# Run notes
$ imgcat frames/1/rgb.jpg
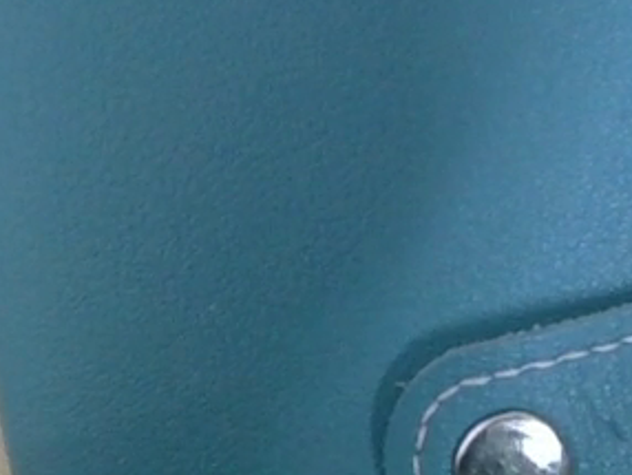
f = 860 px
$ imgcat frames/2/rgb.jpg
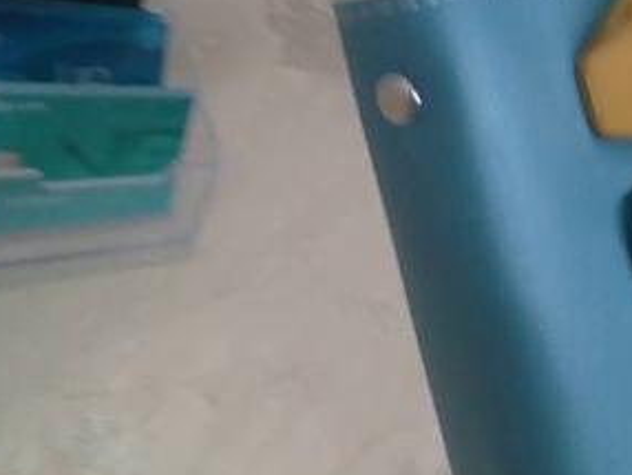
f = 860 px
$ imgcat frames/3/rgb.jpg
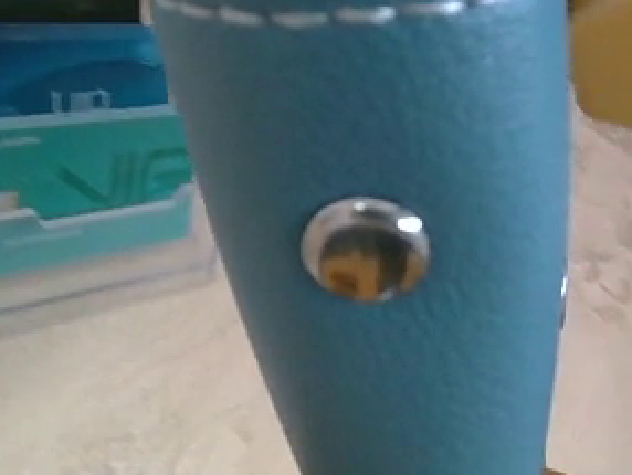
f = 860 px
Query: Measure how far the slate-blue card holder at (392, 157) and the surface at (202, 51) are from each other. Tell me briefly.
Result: ~11 millimetres
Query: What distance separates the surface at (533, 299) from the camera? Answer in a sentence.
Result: The depth is 48 millimetres.
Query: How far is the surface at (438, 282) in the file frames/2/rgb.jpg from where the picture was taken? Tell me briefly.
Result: Close to 131 millimetres.
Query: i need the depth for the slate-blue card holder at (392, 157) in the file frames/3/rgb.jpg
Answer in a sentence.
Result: The camera is 43 millimetres from the slate-blue card holder at (392, 157) in the file frames/3/rgb.jpg.
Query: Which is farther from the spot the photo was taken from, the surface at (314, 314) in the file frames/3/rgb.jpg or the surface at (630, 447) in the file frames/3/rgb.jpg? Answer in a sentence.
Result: The surface at (630, 447) in the file frames/3/rgb.jpg is more distant.
